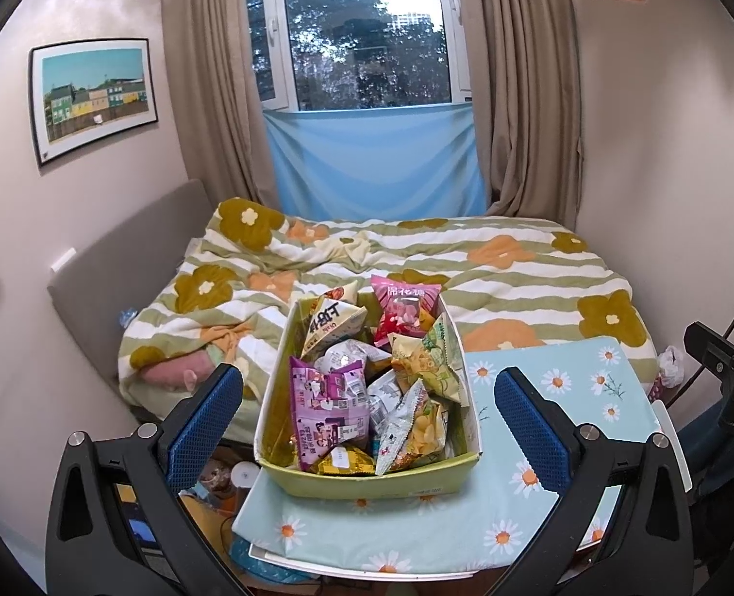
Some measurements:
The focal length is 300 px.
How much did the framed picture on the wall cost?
I can't tell its price from the photo.
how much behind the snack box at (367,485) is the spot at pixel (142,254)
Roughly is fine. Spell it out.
seventy-seven centimetres
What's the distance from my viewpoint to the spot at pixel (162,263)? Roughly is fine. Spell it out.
one hundred sixteen centimetres
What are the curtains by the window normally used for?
They are normally used to block light and give privacy.
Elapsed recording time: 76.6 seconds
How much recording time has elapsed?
76.6 seconds of recording time have elapsed.
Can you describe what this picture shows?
A robot gripper's two jaws reach toward an open container of packaged snacks on a daisy-patterned surface, with a bed, curtains and a window behind it.
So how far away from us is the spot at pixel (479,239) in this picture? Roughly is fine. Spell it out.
one hundred twenty-two centimetres
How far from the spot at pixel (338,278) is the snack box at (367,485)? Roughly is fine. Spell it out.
ninety centimetres
